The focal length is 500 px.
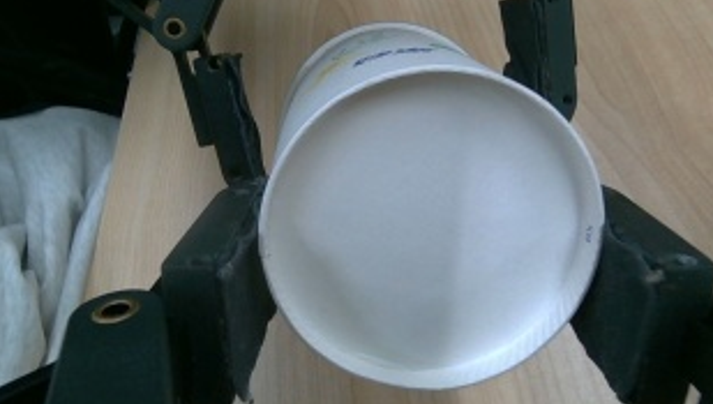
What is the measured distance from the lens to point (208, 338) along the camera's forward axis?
7.1 centimetres

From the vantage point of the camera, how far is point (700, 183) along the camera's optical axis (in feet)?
0.673

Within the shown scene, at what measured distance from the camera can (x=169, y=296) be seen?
0.228 feet

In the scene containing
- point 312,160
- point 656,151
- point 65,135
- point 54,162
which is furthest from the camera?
point 65,135

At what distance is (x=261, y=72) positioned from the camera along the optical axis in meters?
0.292

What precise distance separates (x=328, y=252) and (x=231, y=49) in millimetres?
260

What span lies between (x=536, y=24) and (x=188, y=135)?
0.201 m

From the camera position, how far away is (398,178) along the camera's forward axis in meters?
0.076

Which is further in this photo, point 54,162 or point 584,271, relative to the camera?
point 54,162

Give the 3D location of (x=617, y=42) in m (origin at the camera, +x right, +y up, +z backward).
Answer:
(0.137, 0.083, -0.255)

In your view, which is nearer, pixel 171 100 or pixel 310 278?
pixel 310 278

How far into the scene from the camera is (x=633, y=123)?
226mm

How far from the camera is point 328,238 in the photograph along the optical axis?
7.9cm

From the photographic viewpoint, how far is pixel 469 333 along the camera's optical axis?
0.275 ft

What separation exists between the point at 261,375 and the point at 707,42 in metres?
0.264

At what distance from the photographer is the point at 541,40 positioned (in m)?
0.135

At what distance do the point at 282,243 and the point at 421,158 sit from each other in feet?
0.083

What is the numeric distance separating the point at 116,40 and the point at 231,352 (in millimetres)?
327

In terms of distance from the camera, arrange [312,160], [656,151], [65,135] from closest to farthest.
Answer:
1. [312,160]
2. [656,151]
3. [65,135]

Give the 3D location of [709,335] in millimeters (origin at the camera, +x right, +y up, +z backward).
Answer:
(48, -18, -67)

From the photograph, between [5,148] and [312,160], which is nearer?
[312,160]

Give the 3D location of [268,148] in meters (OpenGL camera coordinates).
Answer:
(-0.045, 0.028, -0.261)

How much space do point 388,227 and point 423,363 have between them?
0.082 feet
